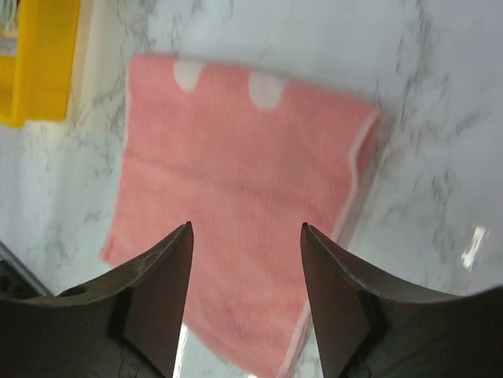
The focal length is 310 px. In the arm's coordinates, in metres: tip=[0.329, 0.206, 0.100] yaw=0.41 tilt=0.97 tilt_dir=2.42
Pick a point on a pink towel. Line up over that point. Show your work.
Pink towel: pixel (241, 153)
Where the gripper would land: (306, 216)
Offset right in the image ≈ -0.055 m
Offset up in the image ≈ 0.048 m
Image right, in the arm's axes = (cos(yaw), sin(yaw)) = (cos(0.41), sin(0.41)) = (0.917, 0.399)
Image up, in the arm's axes = (-sin(yaw), cos(yaw)) = (-0.399, 0.917)
Move = offset right × image right + offset up × image up = -0.055 × (0.917, 0.399) + 0.048 × (-0.399, 0.917) = (-0.070, 0.022) m
Goal = tip + move = (0.329, 0.206) + (-0.070, 0.022) = (0.259, 0.228) m
Distance to move = √((-0.070)² + 0.022²) = 0.073 m
Already lined up (within 0.02 m)? 0.073 ≥ 0.02, so no
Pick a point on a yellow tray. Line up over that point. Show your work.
Yellow tray: pixel (35, 76)
Where the gripper would land: (306, 216)
Offset right in the image ≈ -0.316 m
Offset up in the image ≈ 0.146 m
Image right, in the arm's axes = (cos(yaw), sin(yaw)) = (cos(0.41), sin(0.41)) = (0.917, 0.399)
Image up, in the arm's axes = (-sin(yaw), cos(yaw)) = (-0.399, 0.917)
Move = offset right × image right + offset up × image up = -0.316 × (0.917, 0.399) + 0.146 × (-0.399, 0.917) = (-0.348, 0.008) m
Goal = tip + move = (0.329, 0.206) + (-0.348, 0.008) = (-0.019, 0.214) m
Distance to move = √((-0.348)² + 0.008²) = 0.348 m
Already lined up (within 0.02 m)? 0.348 ≥ 0.02, so no
